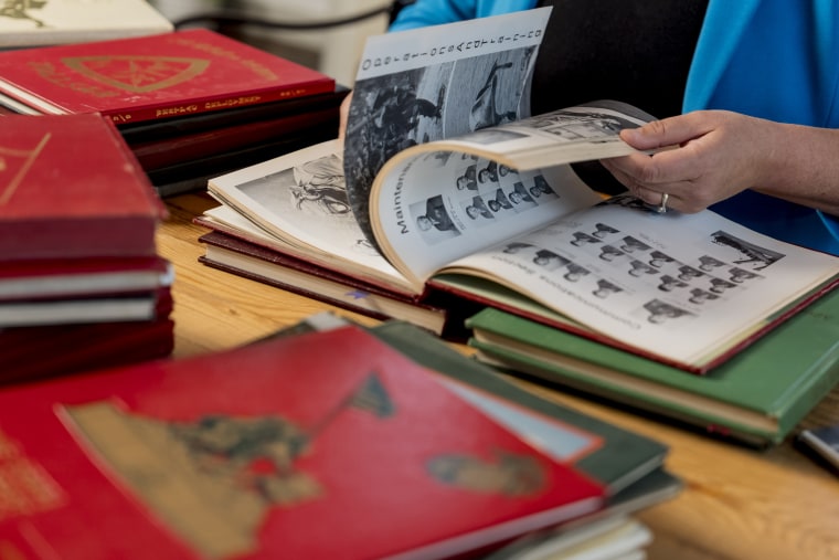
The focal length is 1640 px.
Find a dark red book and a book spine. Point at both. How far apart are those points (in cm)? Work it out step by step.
Dark red book: pixel (329, 284), depth ≈ 124.3 cm
Book spine: pixel (215, 104), depth ≈ 143.9 cm
Offset across the image ≈ 19.3 cm
Depth offset = 143.9 - 124.3 = 19.6 cm
Total distance = sqrt(offset across the image^2 + depth offset^2) = sqrt(19.3^2 + 19.6^2) = 27.5 cm
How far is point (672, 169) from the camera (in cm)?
131.4
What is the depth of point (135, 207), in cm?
101.8
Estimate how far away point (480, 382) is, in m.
1.019
